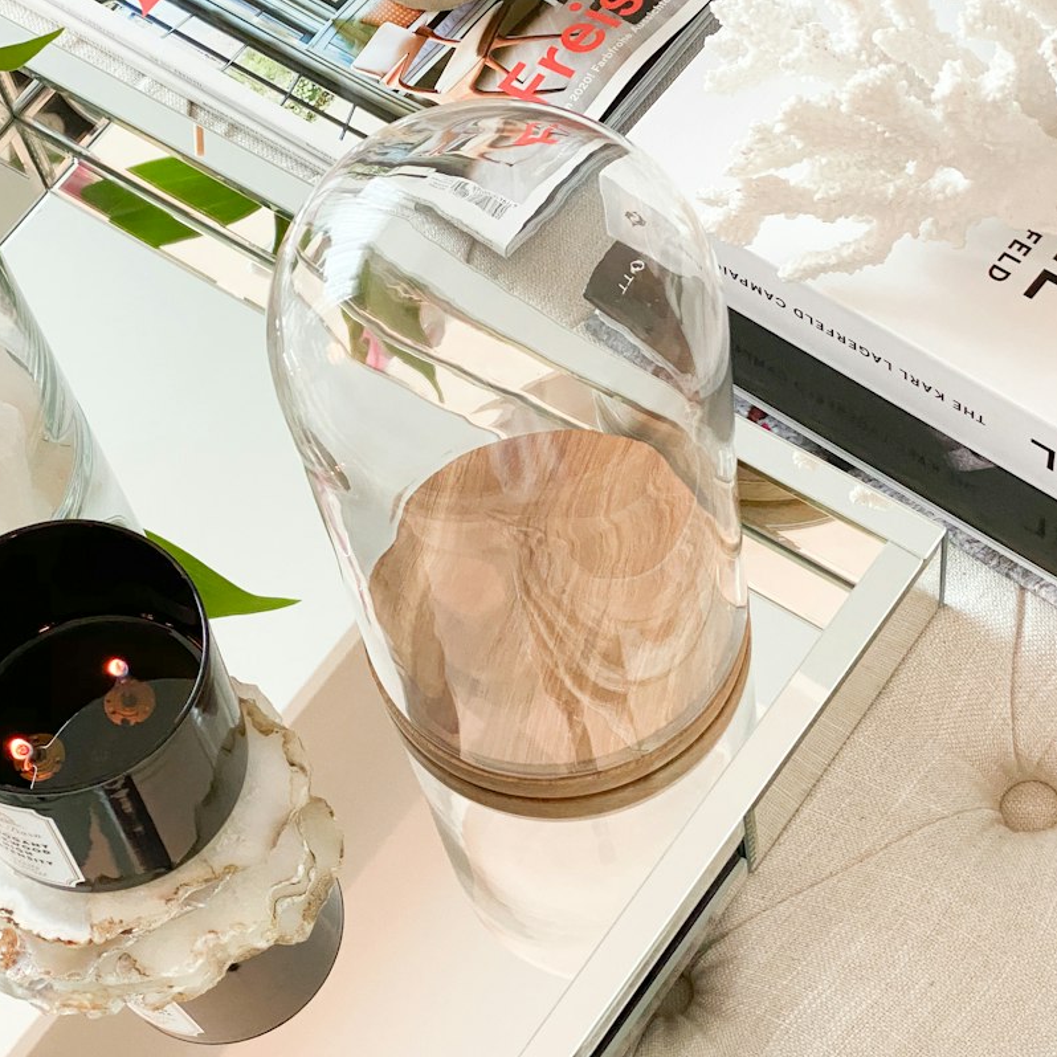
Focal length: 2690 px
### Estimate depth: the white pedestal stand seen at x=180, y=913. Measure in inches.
32.9 inches

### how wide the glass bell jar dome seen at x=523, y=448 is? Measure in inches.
5.7 inches

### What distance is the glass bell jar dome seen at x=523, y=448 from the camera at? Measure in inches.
36.5 inches

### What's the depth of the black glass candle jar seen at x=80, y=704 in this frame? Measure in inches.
33.1 inches

